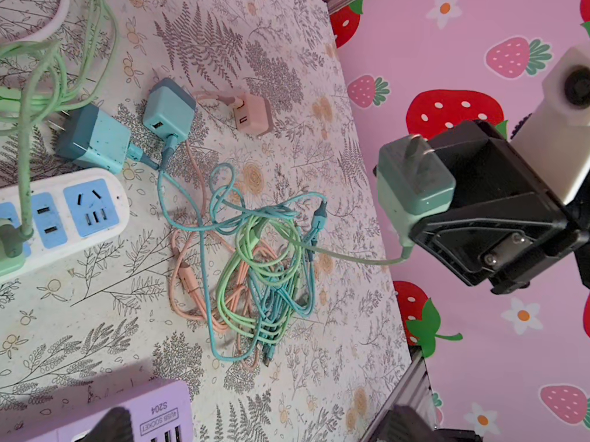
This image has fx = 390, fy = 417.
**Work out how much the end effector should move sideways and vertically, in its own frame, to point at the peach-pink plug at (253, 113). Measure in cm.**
1.5 left / 4.0 down

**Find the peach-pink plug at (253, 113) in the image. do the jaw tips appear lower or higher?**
lower

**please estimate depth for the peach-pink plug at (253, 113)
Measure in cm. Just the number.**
47.0

